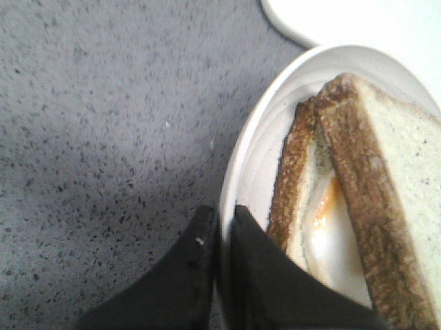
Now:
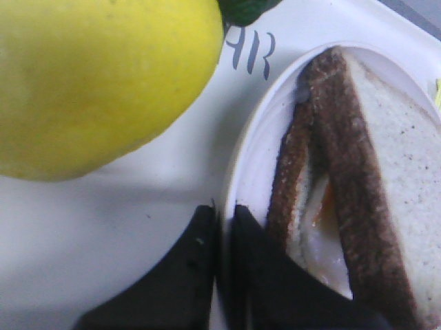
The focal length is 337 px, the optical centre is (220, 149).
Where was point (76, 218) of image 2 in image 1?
out of view
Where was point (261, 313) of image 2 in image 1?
on the gripper
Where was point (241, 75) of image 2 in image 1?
out of view
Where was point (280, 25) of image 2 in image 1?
out of view
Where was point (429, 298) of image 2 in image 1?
out of view
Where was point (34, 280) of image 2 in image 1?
out of view
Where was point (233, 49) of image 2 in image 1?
out of view
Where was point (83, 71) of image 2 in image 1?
out of view
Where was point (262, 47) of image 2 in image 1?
out of view
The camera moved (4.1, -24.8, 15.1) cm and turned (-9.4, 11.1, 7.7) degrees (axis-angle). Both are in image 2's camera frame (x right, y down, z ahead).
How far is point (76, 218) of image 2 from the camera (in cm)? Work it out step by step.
Match in image 1: out of view, so can't triangulate
Depth by eye ≈ 11.9 cm
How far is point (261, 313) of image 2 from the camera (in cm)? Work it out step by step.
Match in image 1: it moves with the camera, so can't triangulate
Depth by eye ≈ 6.5 cm
